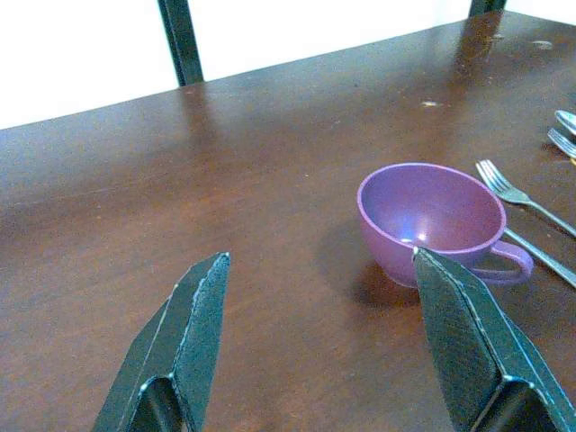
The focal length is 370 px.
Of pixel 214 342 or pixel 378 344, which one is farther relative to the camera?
pixel 378 344

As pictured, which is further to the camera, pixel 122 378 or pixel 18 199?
pixel 18 199

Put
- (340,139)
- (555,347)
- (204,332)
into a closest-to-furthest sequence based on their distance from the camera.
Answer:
1. (204,332)
2. (555,347)
3. (340,139)

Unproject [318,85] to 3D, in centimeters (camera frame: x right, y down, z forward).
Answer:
(4.1, -20.2, 57.3)

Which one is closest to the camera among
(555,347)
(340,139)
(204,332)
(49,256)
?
(204,332)

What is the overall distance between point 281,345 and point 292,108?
366 mm

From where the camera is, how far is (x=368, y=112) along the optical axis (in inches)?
19.52

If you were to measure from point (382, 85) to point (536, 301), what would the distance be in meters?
0.403

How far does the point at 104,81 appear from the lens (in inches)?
23.87

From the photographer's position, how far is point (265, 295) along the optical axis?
272 millimetres

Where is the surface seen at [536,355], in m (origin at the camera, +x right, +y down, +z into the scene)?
(0.046, 0.027, 0.069)

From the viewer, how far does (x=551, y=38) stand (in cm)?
68.1

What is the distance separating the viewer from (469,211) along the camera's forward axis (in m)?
0.271

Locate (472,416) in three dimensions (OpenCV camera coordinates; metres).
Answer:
(0.037, 0.041, 0.074)

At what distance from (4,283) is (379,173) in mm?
313

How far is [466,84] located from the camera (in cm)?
55.4

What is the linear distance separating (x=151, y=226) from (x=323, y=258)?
16.5cm

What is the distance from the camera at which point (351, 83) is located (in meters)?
0.576

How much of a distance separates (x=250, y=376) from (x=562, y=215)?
29.9cm

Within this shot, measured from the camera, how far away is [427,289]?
0.329 ft

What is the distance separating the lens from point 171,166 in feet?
1.380

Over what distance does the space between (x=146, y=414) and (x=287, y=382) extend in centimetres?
17.6

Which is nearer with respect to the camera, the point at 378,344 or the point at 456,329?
the point at 456,329
